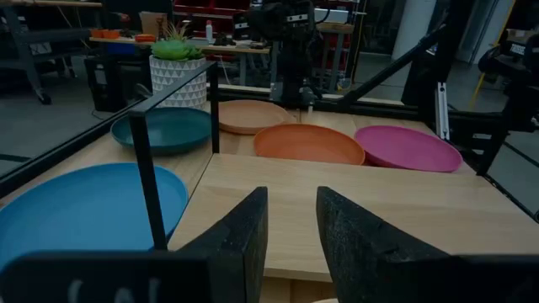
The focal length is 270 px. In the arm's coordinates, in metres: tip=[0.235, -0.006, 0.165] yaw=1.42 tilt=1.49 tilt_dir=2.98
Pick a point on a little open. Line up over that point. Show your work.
Little open: at (291, 244)
Going straight down, the gripper lands: below the image
Error right in the image ≈ 0.022 m
Error up in the image ≈ 0.118 m
Image right, in the arm's axes = (cos(yaw), sin(yaw)) = (cos(1.42), sin(1.42)) = (0.150, 0.989)
Image up, in the arm's axes = (-sin(yaw), cos(yaw)) = (-0.989, 0.150)
Move = error right · image right + error up · image up = 0.022 · (0.150, 0.989) + 0.118 · (-0.989, 0.150) = (-0.113, 0.039) m
Target = tip + move = (0.235, -0.006) + (-0.113, 0.039) = (0.122, 0.033) m
Length of the move = √((-0.113)² + 0.039²) = 0.120 m
Lined up to begin with (within 0.02 m)? 0.120 ≥ 0.02, so no
